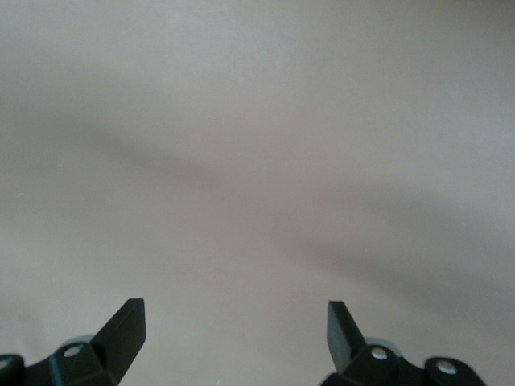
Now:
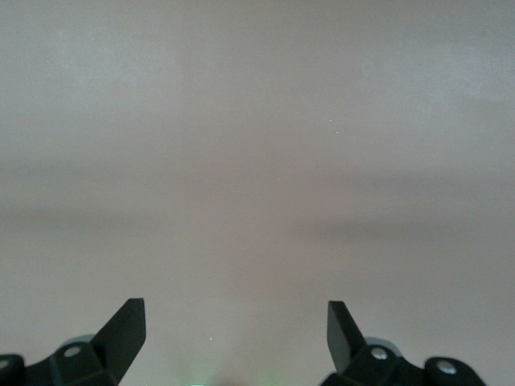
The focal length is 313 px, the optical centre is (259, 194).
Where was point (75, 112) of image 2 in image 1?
[161, 93]
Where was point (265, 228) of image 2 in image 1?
[327, 299]
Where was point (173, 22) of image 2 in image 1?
[316, 26]
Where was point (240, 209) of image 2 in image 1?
[306, 267]
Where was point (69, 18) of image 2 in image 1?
out of view
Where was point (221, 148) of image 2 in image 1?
[313, 193]
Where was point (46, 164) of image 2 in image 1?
[109, 139]
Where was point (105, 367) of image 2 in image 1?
on the gripper
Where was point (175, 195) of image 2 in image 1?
[239, 224]
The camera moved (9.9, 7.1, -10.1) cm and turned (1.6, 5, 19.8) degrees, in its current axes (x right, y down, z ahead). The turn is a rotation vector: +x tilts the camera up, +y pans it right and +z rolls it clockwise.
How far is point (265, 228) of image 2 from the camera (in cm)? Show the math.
Match in image 1: (327, 299)
Lens distortion: small
Corrected for the turn = (327, 299) rotated by (-1.6, -5, -19.8) degrees = (332, 282)
Shift in x = 332 - 265 = 67 px
Pixels from centre = 332 - 259 = 73 px
Depth = (focal length * move right - pixels from centre * move ahead) / shift = (313 * 9.9 - 73 * (-10.1)) / 67 = (3098.7 - (-737.3)) / 67 = 3836 / 67 = 57.3 cm
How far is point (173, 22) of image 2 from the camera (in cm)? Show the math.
Match in image 1: (316, 26)
Lens distortion: small
Corrected for the turn = (316, 26) rotated by (-1.6, -5, -19.8) degrees = (231, 33)
Shift in x = 231 - 173 = 58 px
Pixels from centre = 231 - 259 = -28 px
Depth = (focal length * move right - pixels from centre * move ahead) / shift = (313 * 9.9 - (-28) * (-10.1)) / 58 = (3098.7 - 282.8) / 58 = 2815.9 / 58 = 48.6 cm
